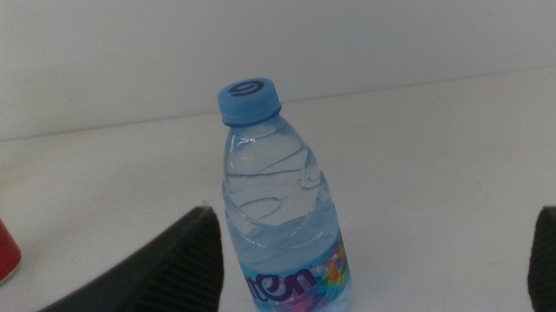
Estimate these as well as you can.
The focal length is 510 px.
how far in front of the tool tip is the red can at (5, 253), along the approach about 24.9 centimeters
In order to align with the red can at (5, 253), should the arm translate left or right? left
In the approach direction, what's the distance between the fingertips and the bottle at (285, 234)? about 14.2 centimeters
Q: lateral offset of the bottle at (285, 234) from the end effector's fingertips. 4.3 centimeters left
